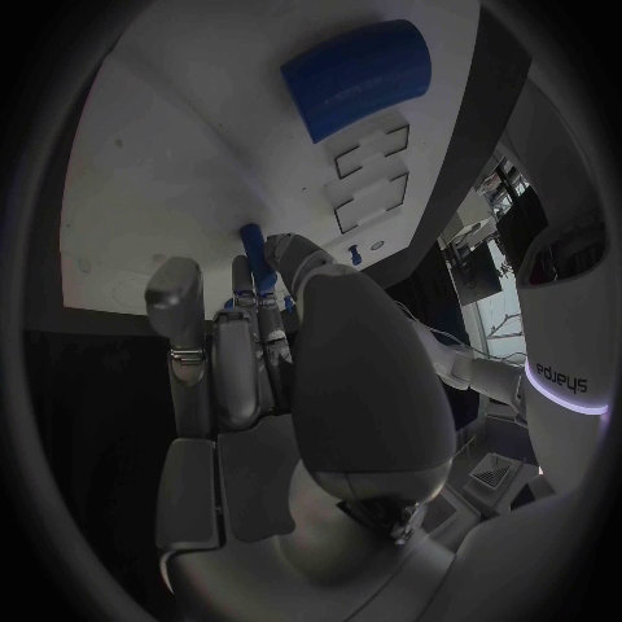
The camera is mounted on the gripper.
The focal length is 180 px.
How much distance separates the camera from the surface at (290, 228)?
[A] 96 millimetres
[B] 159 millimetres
B
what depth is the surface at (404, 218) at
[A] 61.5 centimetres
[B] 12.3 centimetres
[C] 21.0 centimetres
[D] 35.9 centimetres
C
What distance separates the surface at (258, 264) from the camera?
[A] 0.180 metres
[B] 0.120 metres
B
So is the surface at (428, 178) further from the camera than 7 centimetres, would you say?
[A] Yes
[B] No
A
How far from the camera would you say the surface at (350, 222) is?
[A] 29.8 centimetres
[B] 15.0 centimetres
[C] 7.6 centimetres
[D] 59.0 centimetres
B
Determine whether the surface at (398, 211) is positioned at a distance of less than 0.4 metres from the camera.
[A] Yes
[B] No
A
